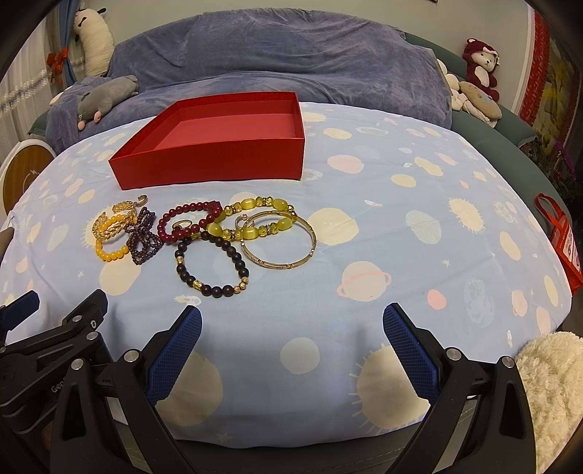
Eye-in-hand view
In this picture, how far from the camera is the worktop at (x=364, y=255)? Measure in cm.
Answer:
18.0
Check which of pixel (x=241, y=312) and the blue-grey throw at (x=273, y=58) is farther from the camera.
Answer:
blue-grey throw at (x=273, y=58)
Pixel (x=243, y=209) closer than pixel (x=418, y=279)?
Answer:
No
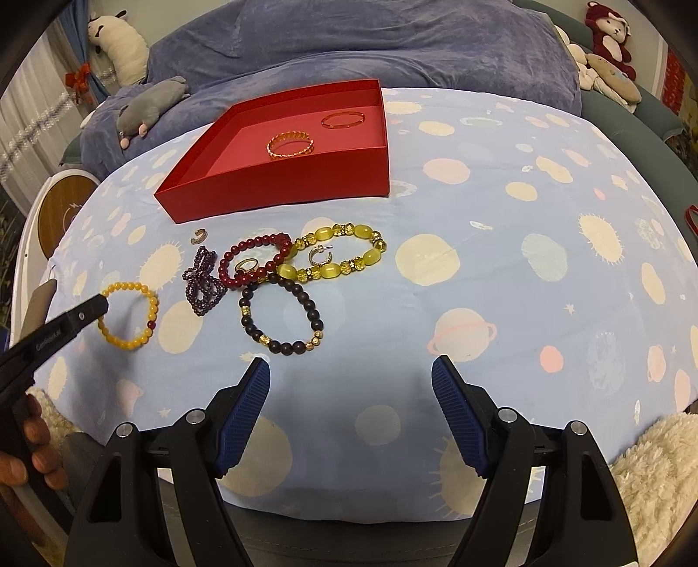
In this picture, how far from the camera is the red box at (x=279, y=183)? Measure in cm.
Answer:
21.6
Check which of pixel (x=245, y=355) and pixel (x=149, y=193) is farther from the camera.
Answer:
pixel (x=149, y=193)
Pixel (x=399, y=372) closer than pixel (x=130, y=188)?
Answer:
Yes
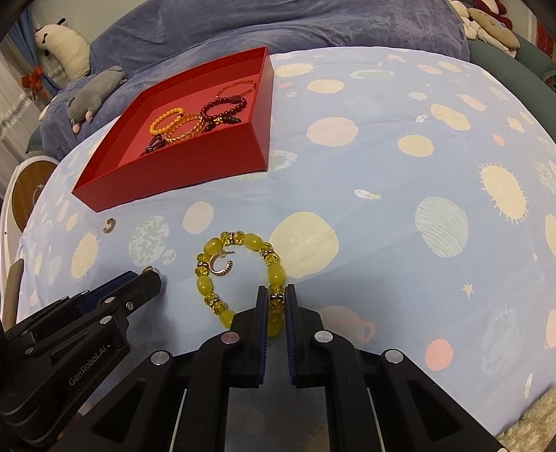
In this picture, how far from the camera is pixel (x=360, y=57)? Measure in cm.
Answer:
29.8
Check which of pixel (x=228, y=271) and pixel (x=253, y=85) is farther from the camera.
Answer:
pixel (x=253, y=85)
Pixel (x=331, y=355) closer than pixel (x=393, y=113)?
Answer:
Yes
